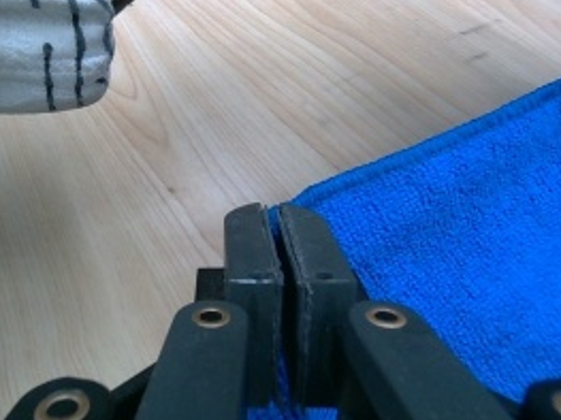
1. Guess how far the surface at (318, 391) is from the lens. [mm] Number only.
80
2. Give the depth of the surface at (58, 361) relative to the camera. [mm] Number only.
149
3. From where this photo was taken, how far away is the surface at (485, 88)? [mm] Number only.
247
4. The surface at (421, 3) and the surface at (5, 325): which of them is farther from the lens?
surface at (421, 3)
